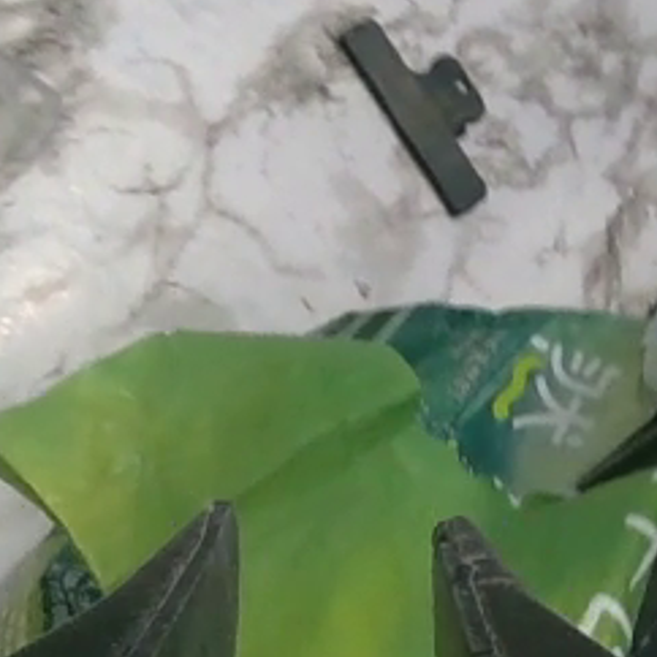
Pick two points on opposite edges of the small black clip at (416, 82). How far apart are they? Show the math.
Actual span ≈ 9.0 cm
Opposite edges: (378, 25), (485, 185)
Span in the image = √((485 - 378)² + (185 - 25)²) = 192 px
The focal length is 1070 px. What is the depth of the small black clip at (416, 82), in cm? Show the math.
Depth = focal length · actual span / span in the image = 1070 · 9.0 / 192 = 50.2 cm
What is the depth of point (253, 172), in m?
0.45
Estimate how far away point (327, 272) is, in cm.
45.1
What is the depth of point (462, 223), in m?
0.51
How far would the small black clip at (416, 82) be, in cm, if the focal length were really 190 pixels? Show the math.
Depth = focal length · actual span / span in the image = 190 · 9.0 / 192 = 8.9 cm
